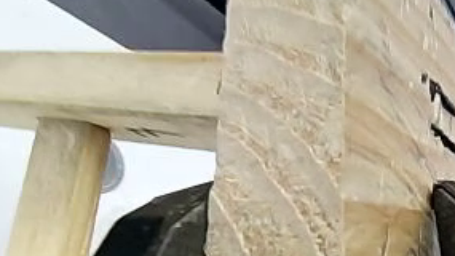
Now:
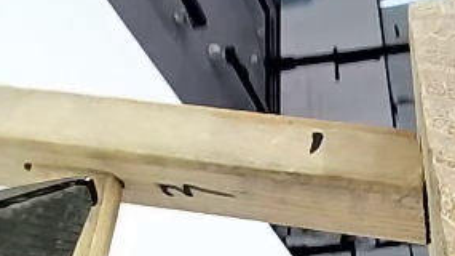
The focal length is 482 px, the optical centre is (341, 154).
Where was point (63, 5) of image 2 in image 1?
[41, 40]
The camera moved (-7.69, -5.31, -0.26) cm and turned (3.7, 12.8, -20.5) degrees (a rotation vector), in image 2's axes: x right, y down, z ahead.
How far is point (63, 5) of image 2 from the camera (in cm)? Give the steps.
Same point in image 1: (41, 40)
Lens distortion: small
With the camera's turn undone = (41, 40) rotated by (-3.7, -12.8, 20.5) degrees = (-56, -78)
Disparity in x = -56 − 63 = -119 px
Pixels from centre = -56 − 341 = -397 px
Depth = (focal length × move right − pixels from centre × move ahead) / disparity = (482 × (-7.69) − (-397) × (-0.26)) / (-119) = (-3706.58 − 103.22) / (-119) = -3809.8 / (-119) = 32.0 cm
